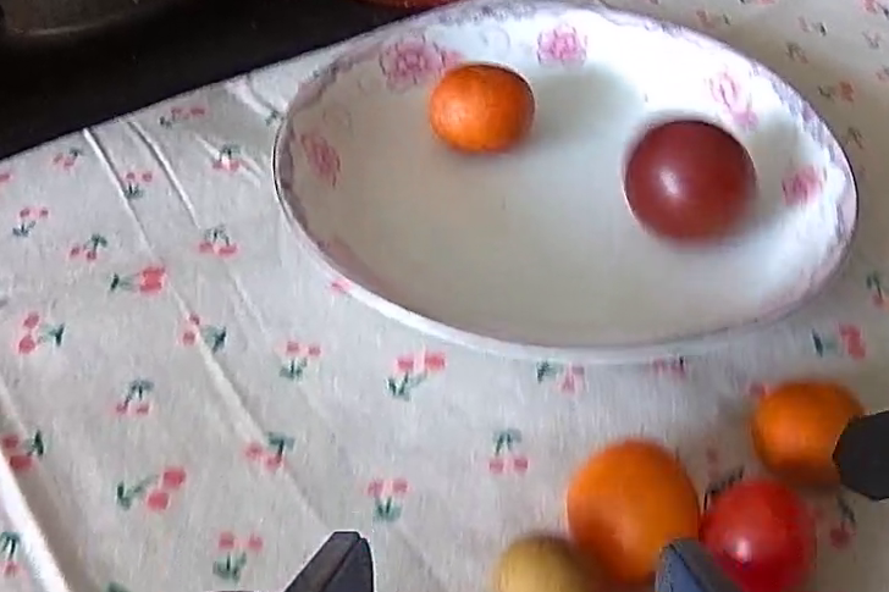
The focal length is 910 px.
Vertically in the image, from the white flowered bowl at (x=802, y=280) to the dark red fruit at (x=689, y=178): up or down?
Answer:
up
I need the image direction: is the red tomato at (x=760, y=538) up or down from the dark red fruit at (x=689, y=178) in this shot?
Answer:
down
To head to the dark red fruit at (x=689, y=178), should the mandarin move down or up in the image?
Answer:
up
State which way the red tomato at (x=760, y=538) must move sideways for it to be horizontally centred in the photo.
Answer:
left
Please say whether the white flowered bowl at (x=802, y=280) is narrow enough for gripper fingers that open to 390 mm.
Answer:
yes
